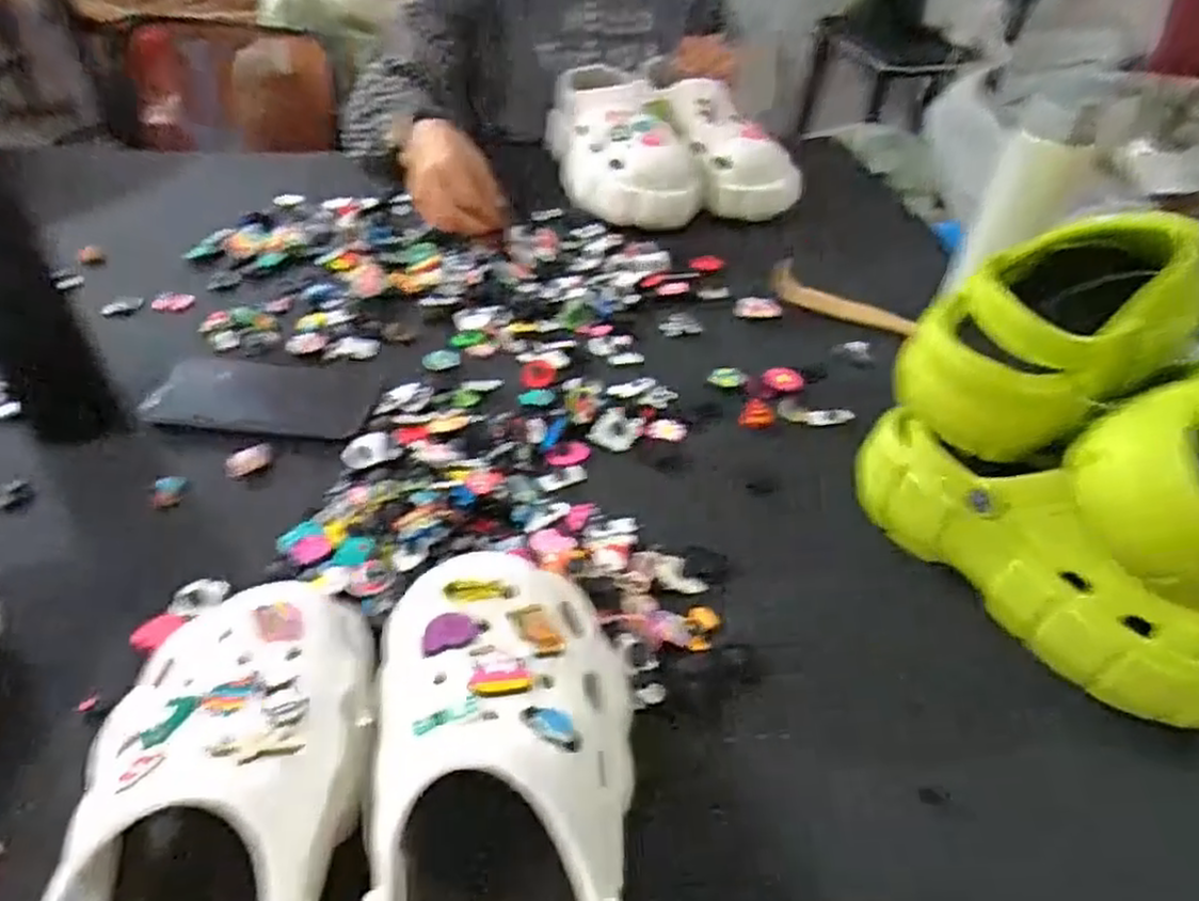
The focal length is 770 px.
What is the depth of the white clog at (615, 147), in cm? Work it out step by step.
Endpoints: (624, 71), (625, 227)
Physical size ≈ 17.9 cm
Size in pixels = √((625 - 624)² + (227 - 71)²) = 156 px
Distance from the camera = focal length · physical size / size in pixels = 770 · 17.9 / 156 = 88.4 cm
